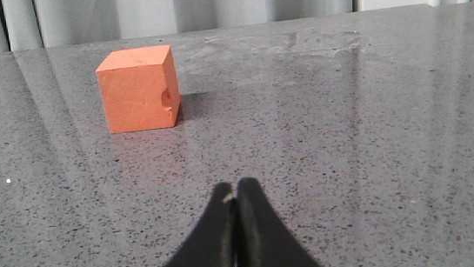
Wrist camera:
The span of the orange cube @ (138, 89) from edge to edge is 2.9 inches.
